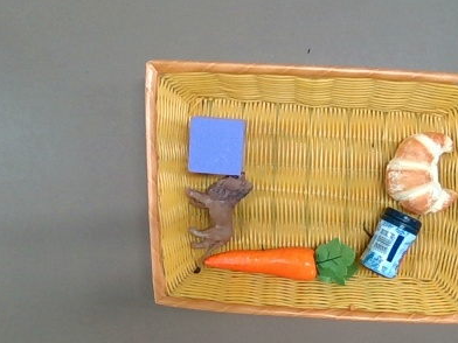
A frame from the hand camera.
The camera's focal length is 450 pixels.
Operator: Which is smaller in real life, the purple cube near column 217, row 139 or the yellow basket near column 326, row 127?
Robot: purple cube
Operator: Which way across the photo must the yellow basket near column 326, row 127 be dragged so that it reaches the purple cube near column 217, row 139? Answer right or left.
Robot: left
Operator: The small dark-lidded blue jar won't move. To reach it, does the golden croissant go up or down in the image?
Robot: down
